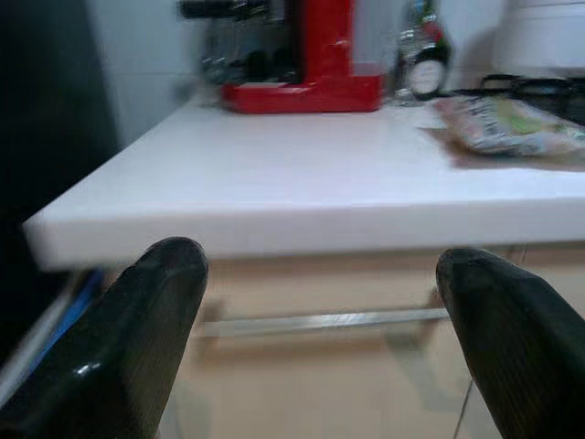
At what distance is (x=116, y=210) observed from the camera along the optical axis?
25.5cm

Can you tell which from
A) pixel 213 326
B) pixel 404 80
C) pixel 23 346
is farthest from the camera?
pixel 404 80

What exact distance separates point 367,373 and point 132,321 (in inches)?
12.99

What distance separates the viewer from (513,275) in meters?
0.075

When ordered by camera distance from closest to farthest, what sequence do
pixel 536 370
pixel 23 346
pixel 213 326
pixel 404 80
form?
pixel 536 370
pixel 23 346
pixel 213 326
pixel 404 80

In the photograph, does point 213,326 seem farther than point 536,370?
Yes

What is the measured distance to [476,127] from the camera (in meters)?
0.323

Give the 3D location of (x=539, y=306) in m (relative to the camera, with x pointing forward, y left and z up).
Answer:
(0.066, -0.044, -0.015)

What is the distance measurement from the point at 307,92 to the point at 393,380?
1.328ft

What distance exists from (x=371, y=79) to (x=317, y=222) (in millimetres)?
379

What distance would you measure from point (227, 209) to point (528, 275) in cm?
20.3

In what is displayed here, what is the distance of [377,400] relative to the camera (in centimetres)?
37.3

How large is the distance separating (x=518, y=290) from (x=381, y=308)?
244mm

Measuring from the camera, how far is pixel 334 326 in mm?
304

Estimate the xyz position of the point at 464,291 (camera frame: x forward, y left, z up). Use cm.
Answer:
(8.7, -4.0, -1.7)

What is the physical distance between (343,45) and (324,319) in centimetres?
40.4

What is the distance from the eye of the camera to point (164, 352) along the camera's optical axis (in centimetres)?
7.4

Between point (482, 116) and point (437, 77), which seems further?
point (437, 77)

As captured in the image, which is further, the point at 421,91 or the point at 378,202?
the point at 421,91

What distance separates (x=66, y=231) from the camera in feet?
0.830

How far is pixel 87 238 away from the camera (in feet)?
0.840

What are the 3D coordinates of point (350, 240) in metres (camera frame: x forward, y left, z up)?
(0.267, -0.039, -0.015)

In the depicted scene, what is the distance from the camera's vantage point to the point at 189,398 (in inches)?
13.50
